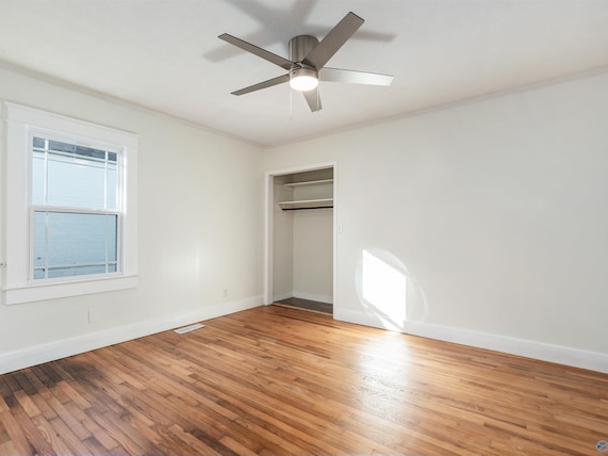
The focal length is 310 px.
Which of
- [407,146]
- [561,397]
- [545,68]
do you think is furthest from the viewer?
[407,146]

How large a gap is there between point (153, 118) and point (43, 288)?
219cm

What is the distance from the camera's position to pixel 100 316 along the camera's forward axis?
129 inches

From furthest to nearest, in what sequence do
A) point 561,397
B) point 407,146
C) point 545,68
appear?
point 407,146 → point 545,68 → point 561,397

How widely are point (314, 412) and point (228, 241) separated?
3.05 m

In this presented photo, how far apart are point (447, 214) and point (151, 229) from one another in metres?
3.49

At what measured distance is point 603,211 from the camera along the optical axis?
282 cm

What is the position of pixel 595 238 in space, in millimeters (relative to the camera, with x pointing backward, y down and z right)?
(-2842, 91, 2625)

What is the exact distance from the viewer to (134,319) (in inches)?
140

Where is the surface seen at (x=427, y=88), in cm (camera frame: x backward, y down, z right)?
(-319, -142, 126)

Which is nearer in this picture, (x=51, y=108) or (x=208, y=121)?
(x=51, y=108)

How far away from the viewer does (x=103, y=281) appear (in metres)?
3.30

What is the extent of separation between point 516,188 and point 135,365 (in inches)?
160

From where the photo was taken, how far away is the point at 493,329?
330 cm

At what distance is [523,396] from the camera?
7.76 feet

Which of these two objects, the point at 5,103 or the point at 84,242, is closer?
the point at 5,103

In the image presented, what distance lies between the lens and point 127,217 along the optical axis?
3.49 m

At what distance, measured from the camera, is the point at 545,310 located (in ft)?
9.99

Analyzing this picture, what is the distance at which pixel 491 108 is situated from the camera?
3324 millimetres

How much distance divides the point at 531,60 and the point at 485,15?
2.97 feet

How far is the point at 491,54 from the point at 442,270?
2163mm

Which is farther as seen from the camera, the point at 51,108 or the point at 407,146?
the point at 407,146

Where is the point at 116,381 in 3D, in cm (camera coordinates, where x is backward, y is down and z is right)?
(-253, 126, -154)
